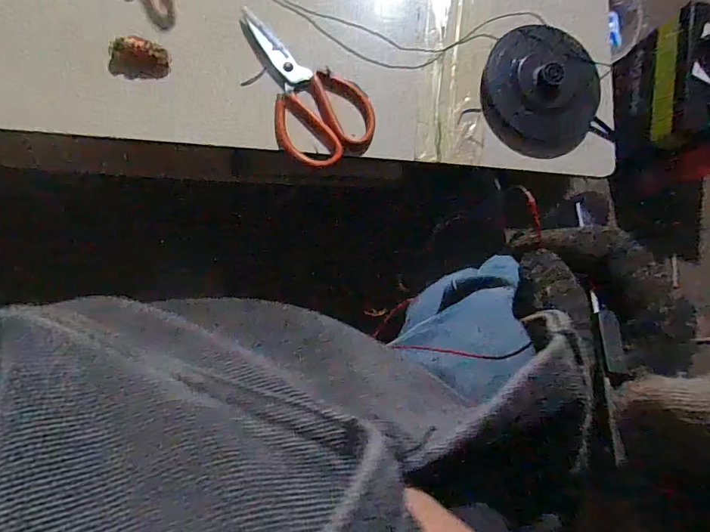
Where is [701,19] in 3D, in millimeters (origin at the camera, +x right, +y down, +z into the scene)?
(613, -437, 757)

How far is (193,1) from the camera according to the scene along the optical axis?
1.562 feet

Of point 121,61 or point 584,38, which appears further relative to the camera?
point 584,38

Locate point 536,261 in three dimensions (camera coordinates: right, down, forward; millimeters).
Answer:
(92, -3, 217)

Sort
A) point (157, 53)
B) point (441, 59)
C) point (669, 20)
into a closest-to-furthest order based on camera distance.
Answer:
point (157, 53) < point (441, 59) < point (669, 20)

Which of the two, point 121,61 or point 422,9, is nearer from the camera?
point 121,61

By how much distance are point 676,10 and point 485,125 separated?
61.9cm

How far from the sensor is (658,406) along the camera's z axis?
0.125 metres

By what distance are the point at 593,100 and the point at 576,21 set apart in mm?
120

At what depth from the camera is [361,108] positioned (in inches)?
18.76

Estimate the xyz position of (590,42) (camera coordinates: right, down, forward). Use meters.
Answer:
(0.290, -0.275, 0.526)

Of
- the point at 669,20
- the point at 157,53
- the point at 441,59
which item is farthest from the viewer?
the point at 669,20

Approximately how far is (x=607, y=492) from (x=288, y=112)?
0.443 m

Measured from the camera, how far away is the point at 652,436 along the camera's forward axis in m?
0.123

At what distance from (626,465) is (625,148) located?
0.968 m

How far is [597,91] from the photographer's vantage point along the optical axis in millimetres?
499

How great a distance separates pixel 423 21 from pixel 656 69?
0.613 meters

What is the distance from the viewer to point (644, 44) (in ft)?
2.776

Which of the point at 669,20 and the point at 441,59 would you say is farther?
the point at 669,20

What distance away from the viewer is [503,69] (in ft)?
1.611

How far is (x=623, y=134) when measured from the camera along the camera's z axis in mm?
906

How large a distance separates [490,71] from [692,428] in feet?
1.532

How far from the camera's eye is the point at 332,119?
475mm
